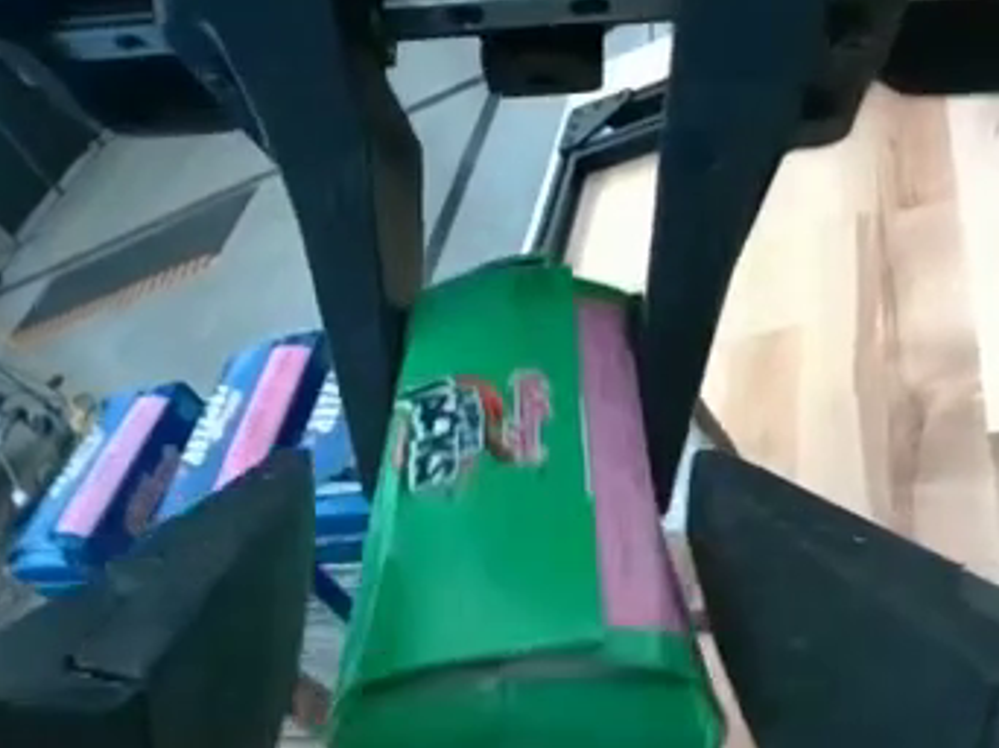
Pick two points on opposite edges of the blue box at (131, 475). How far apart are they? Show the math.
True size ~ 6.4 cm
Edges: (82, 556), (186, 387)
Size in the image = sqrt((186 - 82)**2 + (556 - 387)**2) = 198 px
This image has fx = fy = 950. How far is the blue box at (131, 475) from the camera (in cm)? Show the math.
Distance = focal length * true size / size in the image = 950 * 6.4 / 198 = 30.7 cm
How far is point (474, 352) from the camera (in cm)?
12.1
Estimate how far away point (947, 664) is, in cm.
6.2
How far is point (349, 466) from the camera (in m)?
0.22
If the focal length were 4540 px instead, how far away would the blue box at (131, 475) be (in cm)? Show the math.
Distance = focal length * true size / size in the image = 4540 * 6.4 / 198 = 146.7 cm
